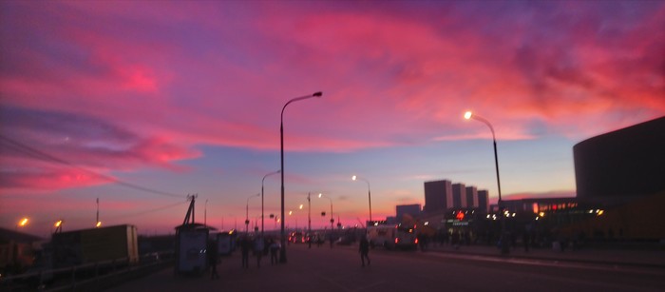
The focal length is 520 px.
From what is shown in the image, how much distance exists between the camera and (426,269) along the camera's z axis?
24.4 metres

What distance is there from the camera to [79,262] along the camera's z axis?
3144 cm

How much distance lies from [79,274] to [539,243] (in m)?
35.5

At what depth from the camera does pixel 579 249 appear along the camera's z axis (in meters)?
38.4

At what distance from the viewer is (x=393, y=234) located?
55250mm

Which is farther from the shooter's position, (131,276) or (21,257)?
(21,257)

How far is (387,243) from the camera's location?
55906 millimetres

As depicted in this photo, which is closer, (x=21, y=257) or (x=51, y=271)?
(x=51, y=271)

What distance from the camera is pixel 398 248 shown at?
2156 inches

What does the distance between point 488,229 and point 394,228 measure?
14.2m

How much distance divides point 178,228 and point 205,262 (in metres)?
2.16

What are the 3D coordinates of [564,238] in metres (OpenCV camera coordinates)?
(17.92, 7.11, 39.84)

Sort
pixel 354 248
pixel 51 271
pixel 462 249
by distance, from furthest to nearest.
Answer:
1. pixel 354 248
2. pixel 462 249
3. pixel 51 271

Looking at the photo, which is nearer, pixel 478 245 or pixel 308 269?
pixel 308 269

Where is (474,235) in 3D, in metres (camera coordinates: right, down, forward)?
(17.44, 10.96, 63.41)

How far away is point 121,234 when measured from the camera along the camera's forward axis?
32250 millimetres

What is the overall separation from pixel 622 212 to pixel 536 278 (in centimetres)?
3176

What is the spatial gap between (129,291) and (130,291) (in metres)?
0.04

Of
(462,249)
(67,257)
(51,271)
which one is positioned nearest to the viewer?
(51,271)

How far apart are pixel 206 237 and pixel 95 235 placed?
10914 millimetres

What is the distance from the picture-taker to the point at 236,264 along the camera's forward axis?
35094 mm

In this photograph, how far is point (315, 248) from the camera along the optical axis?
65.6 meters

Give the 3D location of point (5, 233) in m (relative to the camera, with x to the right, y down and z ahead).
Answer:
(-30.97, 8.27, 48.88)
